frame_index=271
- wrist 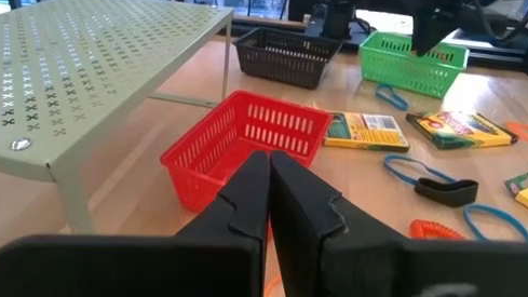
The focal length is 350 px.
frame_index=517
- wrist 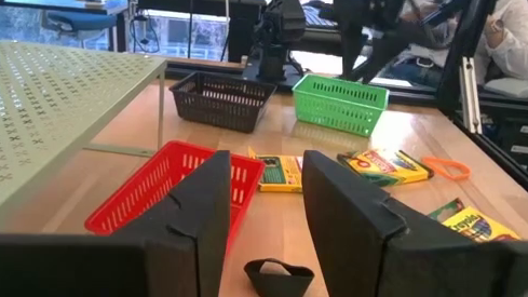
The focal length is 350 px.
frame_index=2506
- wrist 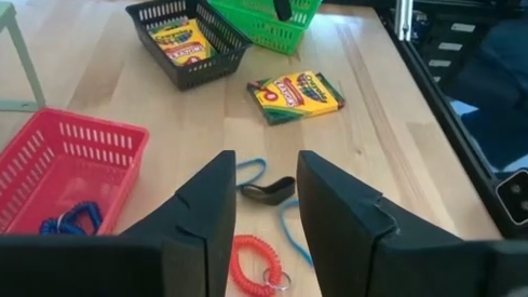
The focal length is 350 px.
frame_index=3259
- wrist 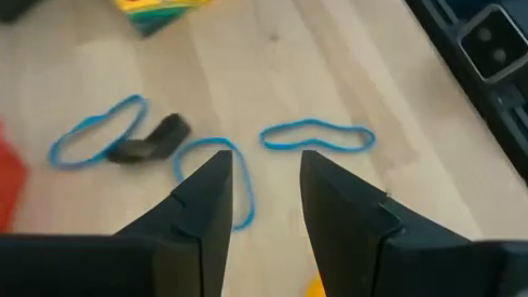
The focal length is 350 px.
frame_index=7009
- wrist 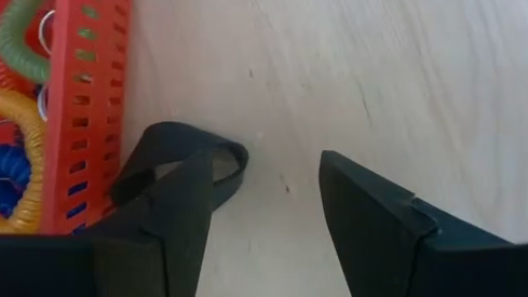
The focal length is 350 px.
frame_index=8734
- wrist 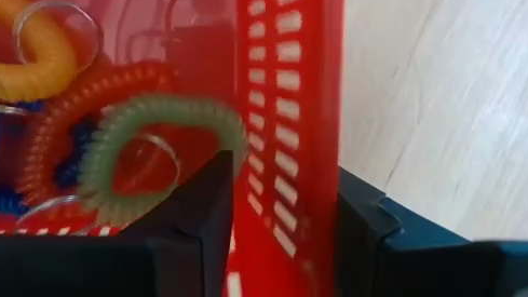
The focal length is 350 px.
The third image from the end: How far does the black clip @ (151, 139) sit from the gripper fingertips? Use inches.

5.6 inches

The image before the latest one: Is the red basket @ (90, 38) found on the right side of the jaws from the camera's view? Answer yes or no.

no

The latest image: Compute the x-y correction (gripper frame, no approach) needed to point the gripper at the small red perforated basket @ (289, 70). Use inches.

0.2 inches to the right; 1.3 inches up

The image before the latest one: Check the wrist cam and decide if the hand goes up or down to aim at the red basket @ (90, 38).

up

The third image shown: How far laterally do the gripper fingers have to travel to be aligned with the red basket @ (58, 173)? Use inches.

7.3 inches to the left

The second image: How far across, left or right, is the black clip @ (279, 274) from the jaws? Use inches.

1.1 inches to the right

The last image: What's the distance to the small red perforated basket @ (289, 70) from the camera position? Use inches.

3.5 inches

